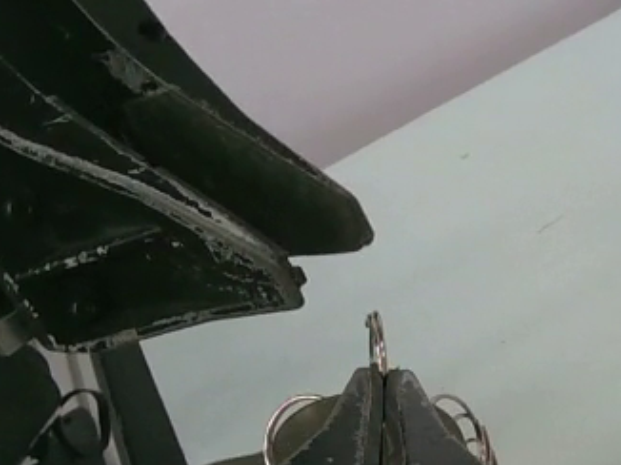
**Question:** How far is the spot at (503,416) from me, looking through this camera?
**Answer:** roughly 16.9 inches

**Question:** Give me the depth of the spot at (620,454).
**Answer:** roughly 15.0 inches

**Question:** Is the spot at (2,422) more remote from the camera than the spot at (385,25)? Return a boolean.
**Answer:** false

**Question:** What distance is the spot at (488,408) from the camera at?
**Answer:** roughly 17.3 inches

